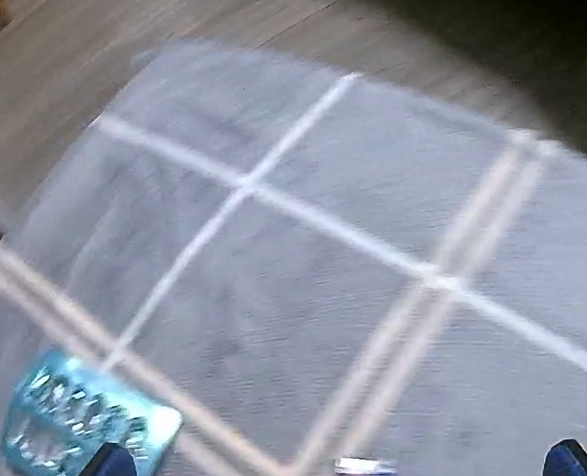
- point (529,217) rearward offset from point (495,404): 0.044 metres.
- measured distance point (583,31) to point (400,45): 0.292 metres.
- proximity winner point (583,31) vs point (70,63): Point (583,31).
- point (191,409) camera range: 0.233 metres.
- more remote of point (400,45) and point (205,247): Point (400,45).
